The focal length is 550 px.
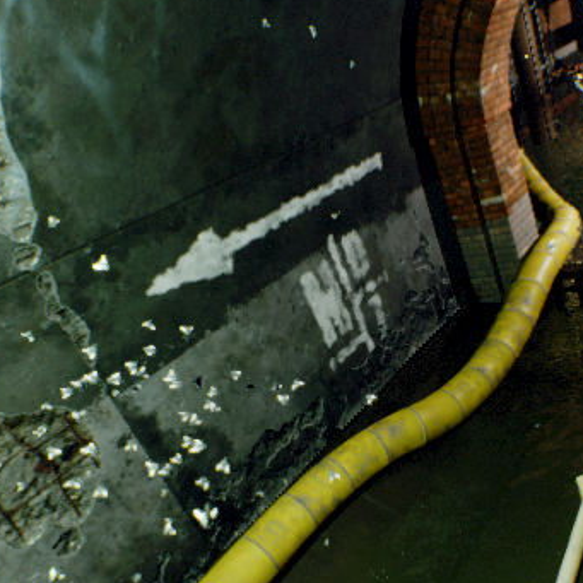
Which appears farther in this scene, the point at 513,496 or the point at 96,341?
the point at 513,496

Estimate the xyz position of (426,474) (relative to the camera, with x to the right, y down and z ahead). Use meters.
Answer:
(1.28, 1.72, 4.84)

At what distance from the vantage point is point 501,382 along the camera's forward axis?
18.8ft

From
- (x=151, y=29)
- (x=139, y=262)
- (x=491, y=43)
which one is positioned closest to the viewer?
(x=151, y=29)

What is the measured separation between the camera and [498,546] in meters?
3.97

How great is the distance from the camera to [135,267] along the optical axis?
3967 mm

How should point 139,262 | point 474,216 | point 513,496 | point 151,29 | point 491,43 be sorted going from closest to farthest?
point 151,29
point 139,262
point 513,496
point 491,43
point 474,216

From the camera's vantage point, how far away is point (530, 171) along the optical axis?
869 centimetres

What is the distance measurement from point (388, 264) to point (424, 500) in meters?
2.50

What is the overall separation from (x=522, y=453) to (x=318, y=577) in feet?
7.01

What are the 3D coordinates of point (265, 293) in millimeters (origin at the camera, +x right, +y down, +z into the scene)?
(-186, 40, 4745)

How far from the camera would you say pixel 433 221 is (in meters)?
6.46

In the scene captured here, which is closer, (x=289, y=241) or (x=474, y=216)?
(x=289, y=241)

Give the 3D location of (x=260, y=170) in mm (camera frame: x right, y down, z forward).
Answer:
(-212, -959, 4692)

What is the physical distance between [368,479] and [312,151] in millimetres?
2984

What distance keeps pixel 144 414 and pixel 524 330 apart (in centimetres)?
393

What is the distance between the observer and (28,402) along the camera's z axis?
11.4 ft

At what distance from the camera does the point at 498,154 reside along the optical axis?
6.20m

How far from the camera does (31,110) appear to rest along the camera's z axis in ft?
10.7

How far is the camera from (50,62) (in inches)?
126

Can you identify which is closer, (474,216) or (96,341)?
(96,341)

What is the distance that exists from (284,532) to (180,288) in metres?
2.03

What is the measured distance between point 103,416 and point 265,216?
2.05 meters
